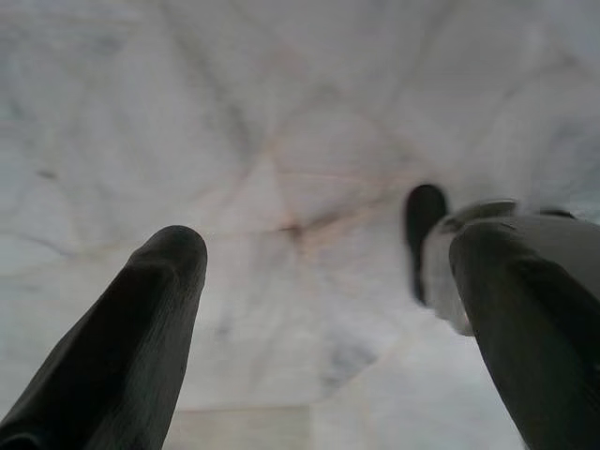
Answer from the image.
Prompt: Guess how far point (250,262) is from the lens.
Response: 604 mm

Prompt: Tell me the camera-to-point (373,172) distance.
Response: 577 mm

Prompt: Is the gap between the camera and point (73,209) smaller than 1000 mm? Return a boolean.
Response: True

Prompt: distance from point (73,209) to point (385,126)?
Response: 523 mm

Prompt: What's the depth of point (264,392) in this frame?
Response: 622 mm

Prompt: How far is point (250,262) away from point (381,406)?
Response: 309 mm

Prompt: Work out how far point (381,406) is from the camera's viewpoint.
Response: 609 mm

